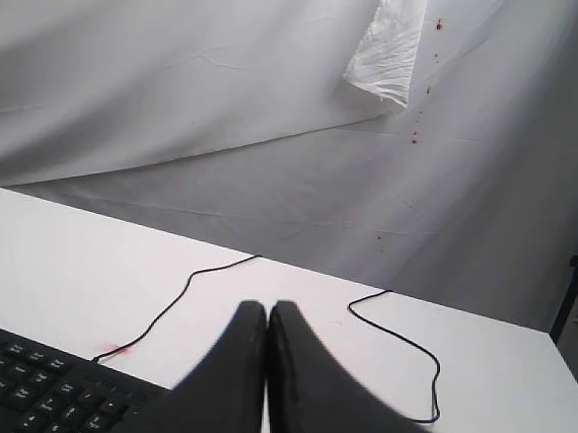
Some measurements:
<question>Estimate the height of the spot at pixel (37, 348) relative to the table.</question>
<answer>22 mm</answer>
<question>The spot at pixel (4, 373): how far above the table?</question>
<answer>24 mm</answer>
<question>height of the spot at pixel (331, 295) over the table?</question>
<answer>0 mm</answer>
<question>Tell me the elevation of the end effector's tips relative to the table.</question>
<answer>224 mm</answer>
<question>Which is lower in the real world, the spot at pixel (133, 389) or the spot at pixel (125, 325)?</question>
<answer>the spot at pixel (125, 325)</answer>
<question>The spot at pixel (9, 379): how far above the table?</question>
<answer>23 mm</answer>
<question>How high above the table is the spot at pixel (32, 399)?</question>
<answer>23 mm</answer>
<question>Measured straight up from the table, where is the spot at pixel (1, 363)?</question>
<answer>24 mm</answer>
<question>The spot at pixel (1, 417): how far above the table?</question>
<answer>23 mm</answer>
